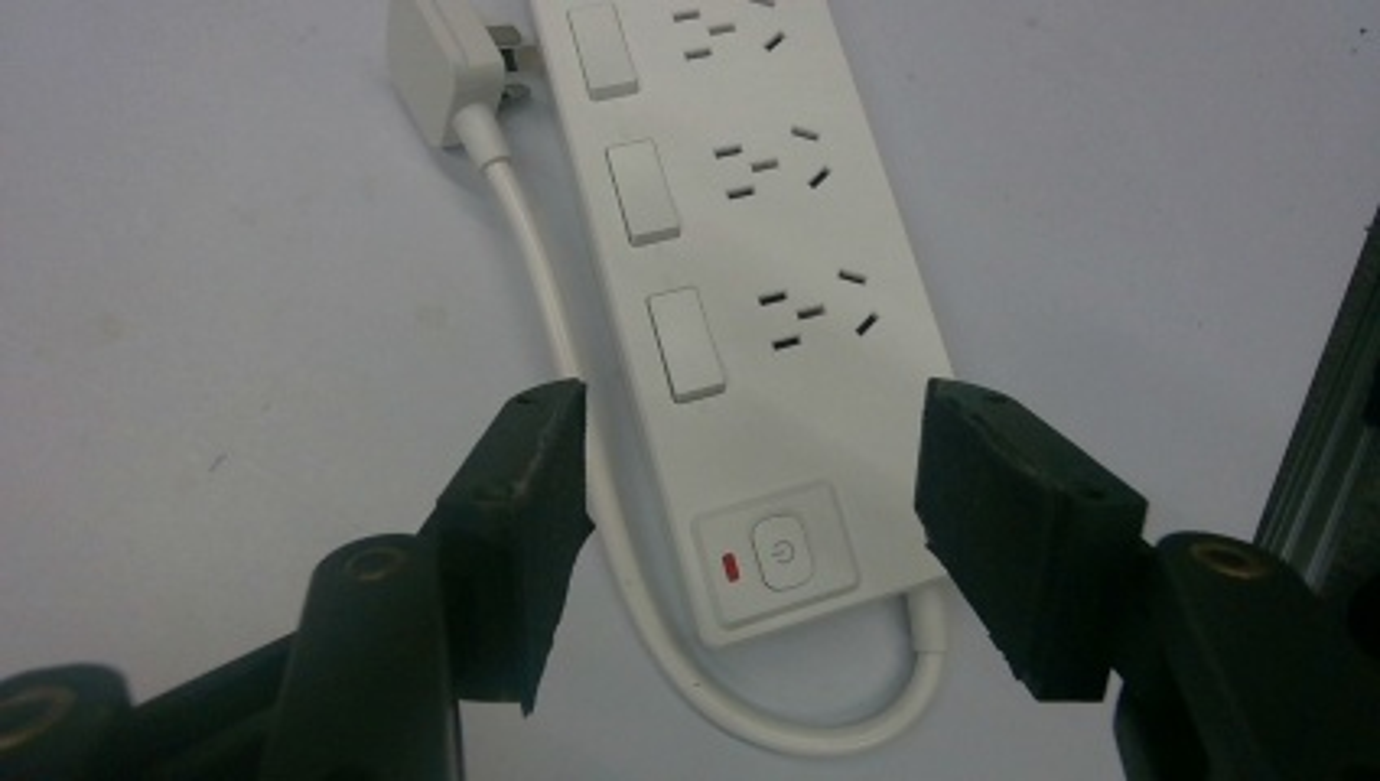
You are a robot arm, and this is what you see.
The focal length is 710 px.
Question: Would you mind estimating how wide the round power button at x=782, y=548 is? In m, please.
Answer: Approximately 0.013 m

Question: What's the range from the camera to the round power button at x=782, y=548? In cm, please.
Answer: Approximately 17.8 cm

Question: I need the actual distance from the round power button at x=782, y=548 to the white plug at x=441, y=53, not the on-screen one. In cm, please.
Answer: Approximately 15.6 cm

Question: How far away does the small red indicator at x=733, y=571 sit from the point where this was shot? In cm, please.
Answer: Approximately 17.6 cm

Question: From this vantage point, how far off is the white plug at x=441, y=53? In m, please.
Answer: Approximately 0.184 m

